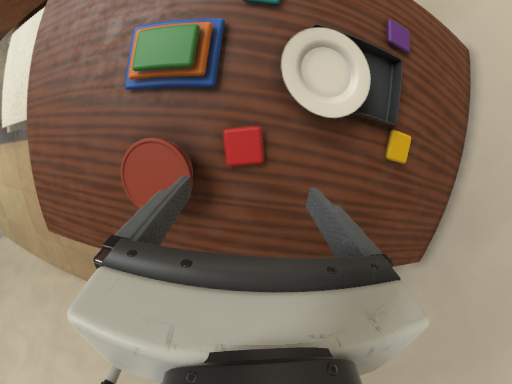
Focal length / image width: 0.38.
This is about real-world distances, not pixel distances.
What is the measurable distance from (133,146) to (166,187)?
81 millimetres

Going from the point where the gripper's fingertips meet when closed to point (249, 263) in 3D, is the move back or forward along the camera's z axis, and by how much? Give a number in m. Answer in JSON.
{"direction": "back", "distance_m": 0.135}

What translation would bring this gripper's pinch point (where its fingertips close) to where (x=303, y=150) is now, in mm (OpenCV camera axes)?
(85, -69, 103)

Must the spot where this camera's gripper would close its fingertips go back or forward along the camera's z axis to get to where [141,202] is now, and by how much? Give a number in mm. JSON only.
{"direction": "forward", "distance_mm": 72}

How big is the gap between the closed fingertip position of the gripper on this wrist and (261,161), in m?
0.107

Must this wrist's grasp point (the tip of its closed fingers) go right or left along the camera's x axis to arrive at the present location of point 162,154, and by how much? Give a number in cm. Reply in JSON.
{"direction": "left", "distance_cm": 12.7}

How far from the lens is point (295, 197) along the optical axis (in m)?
0.342

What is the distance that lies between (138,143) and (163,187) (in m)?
0.077

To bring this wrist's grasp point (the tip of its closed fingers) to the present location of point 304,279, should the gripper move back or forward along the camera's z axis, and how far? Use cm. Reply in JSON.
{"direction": "back", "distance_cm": 14.1}

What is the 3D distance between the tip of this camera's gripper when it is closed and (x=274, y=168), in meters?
0.125

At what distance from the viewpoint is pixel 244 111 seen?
284 millimetres

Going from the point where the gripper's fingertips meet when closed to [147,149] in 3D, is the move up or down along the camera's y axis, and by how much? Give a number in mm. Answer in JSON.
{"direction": "up", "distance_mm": 62}

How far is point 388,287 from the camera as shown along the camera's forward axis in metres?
0.061

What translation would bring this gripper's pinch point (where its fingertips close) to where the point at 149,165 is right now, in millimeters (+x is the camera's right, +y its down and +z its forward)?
(-152, -39, 51)

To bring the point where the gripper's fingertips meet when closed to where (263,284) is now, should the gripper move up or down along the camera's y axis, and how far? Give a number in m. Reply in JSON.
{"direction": "down", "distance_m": 0.032}

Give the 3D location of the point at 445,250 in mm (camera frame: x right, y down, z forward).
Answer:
(555, 171, 361)

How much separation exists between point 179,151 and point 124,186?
4.59 inches

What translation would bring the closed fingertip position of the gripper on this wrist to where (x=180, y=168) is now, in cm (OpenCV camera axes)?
(-10.1, -3.4, 5.6)

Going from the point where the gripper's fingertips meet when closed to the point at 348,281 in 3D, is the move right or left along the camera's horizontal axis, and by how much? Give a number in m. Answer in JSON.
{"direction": "right", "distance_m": 0.043}

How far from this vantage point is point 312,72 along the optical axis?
0.233m
